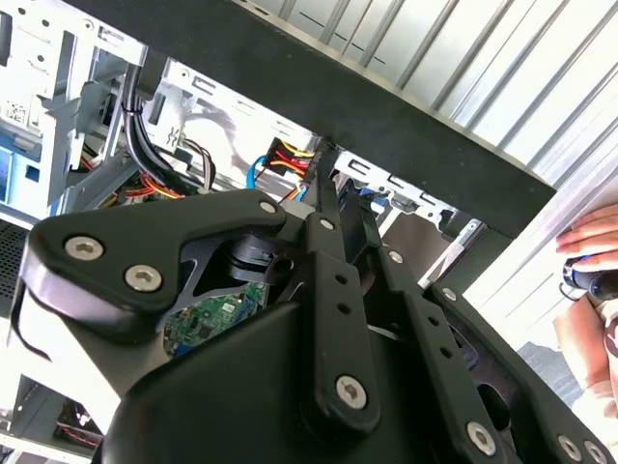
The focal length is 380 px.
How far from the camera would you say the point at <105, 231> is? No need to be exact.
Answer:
roughly 3 inches
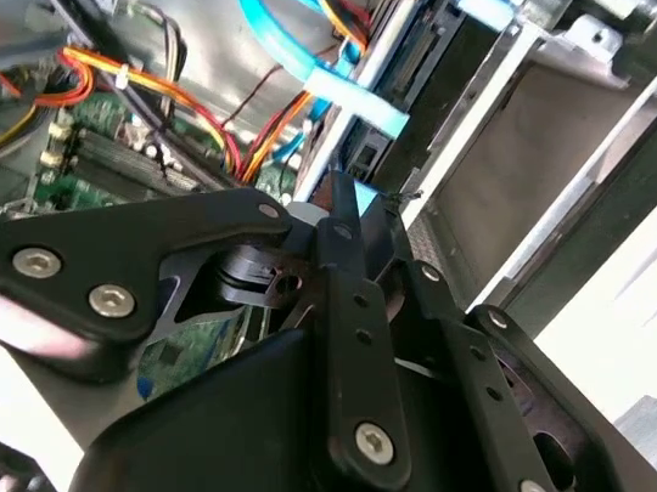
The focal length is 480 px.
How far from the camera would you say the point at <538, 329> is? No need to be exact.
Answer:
roughly 7 inches
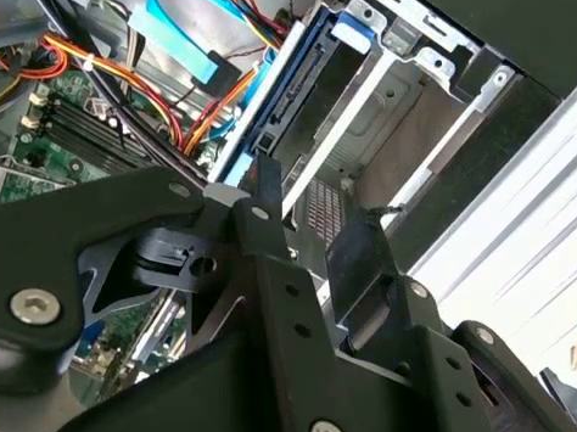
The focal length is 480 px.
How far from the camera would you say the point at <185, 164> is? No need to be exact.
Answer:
roughly 12 inches
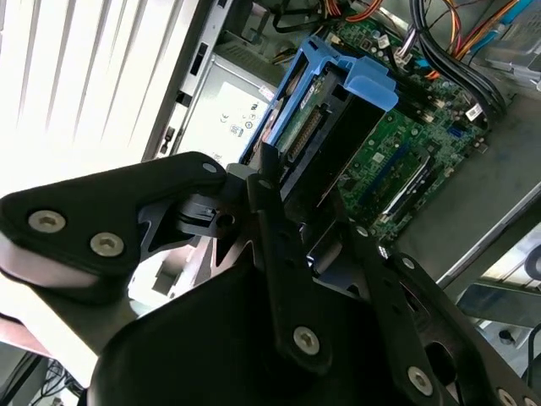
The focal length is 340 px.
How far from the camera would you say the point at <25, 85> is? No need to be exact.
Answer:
roughly 18 inches
